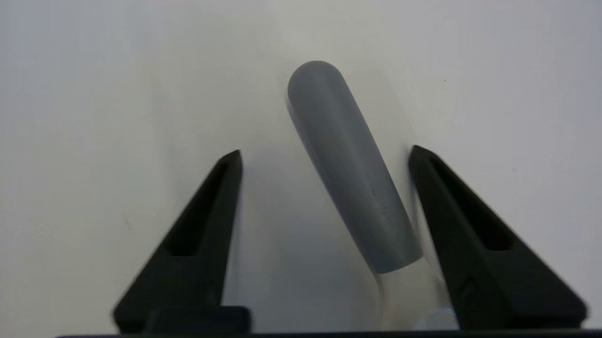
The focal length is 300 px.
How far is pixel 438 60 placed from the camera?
0.443 feet

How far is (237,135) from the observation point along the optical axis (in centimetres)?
12.7

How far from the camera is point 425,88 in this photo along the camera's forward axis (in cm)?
13.2

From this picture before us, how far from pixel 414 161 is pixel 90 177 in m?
0.130

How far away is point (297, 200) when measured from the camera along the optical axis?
0.120 m

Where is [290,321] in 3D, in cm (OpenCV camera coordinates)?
(-0.5, 5.3, 10.9)

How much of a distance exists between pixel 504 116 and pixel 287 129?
0.093 meters

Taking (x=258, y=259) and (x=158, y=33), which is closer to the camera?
(x=258, y=259)

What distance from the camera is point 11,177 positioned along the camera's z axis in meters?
0.123

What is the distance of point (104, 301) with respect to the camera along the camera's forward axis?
0.111m

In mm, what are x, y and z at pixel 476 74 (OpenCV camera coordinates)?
(76, -44, 133)

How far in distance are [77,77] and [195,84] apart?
0.178 ft

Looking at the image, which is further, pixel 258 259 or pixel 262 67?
pixel 262 67

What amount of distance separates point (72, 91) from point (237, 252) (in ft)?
0.339

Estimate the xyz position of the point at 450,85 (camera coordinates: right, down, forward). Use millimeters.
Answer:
(63, -38, 132)

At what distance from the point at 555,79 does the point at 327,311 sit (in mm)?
139

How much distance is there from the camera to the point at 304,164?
0.123 m

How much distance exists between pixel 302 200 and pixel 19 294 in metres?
0.111

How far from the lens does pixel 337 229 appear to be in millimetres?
117

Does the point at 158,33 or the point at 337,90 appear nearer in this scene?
the point at 337,90

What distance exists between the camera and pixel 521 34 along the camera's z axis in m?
0.138
